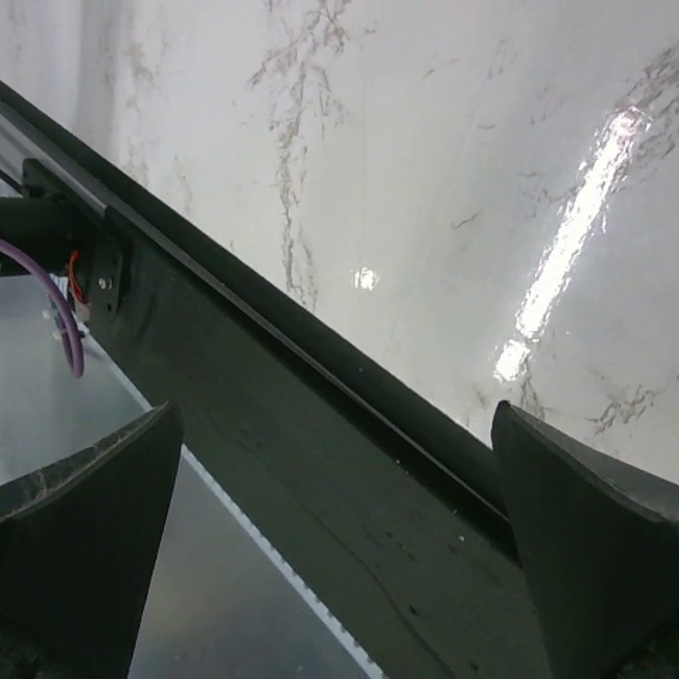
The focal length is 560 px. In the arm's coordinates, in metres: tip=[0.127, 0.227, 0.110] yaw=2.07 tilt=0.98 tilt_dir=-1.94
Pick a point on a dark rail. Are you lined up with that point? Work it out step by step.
Dark rail: pixel (317, 410)
Going straight down, the gripper lands at: (507, 361)
Offset right in the picture ~ -0.108 m
Offset up in the picture ~ -0.043 m
Picture right, in the arm's axes = (cos(yaw), sin(yaw)) = (cos(2.07), sin(2.07)) = (-0.479, 0.878)
Picture up, in the arm's axes = (-sin(yaw), cos(yaw)) = (-0.878, -0.479)
Move = offset right * picture right + offset up * picture up = -0.108 * (-0.479, 0.878) + (-0.043) * (-0.878, -0.479) = (0.089, -0.074) m
Target = tip + move = (0.127, 0.227) + (0.089, -0.074) = (0.216, 0.153) m
Length of the move = sqrt(0.089**2 + (-0.074)**2) = 0.116 m
Lined up (within 0.02 m)? 0.116 >= 0.02, so no
